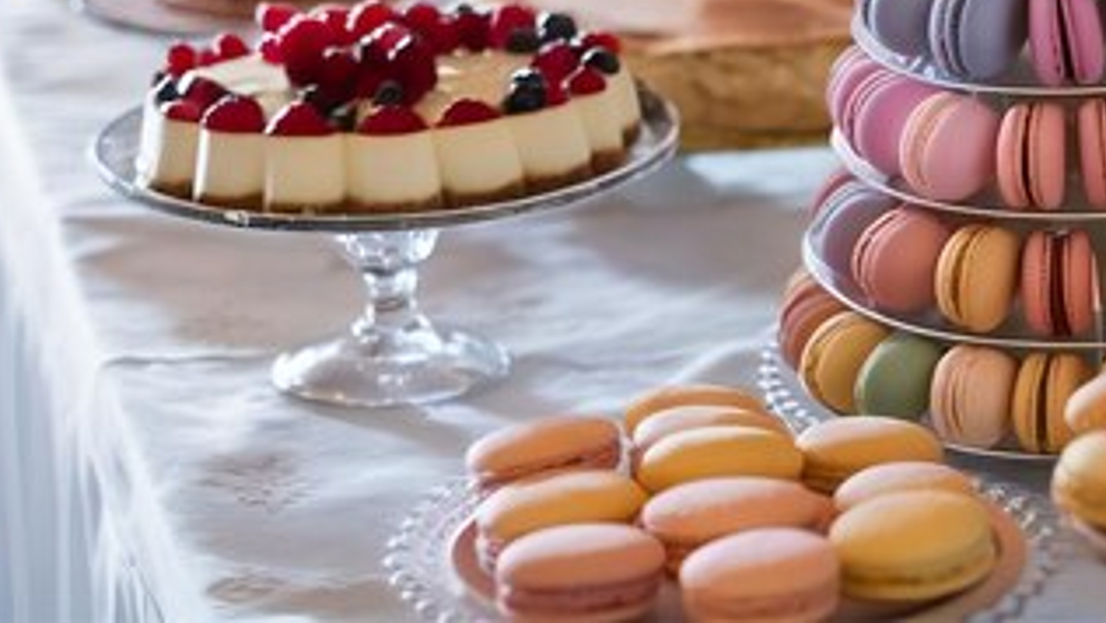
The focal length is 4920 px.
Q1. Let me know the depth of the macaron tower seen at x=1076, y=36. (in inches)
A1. 89.5 inches

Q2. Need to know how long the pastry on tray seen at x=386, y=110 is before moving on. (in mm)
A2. 252 millimetres

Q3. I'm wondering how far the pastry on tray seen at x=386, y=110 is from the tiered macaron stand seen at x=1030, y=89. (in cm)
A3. 37.3 centimetres

